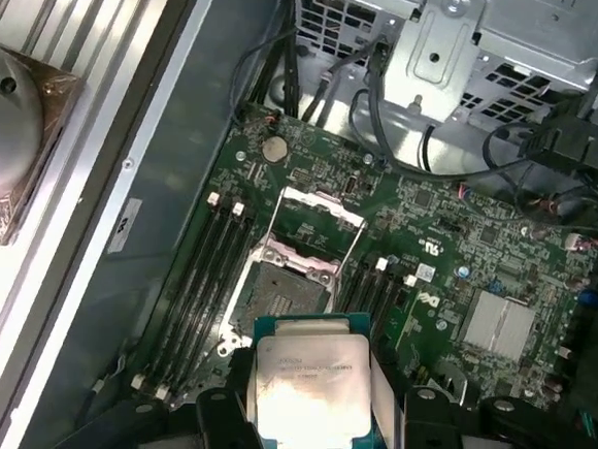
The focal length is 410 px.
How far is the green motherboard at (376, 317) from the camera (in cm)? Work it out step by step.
Actual span: about 29.9 cm
Opposite edges: (183, 240), (543, 384)
Span in pixels = sqrt((543 - 183)^2 + (384 - 240)^2) = 388 px
Distance = focal length * actual span / span in pixels = 410 * 29.9 / 388 = 31.6 cm
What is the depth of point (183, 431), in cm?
10.1
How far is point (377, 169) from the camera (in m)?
0.324
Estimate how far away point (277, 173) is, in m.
0.325
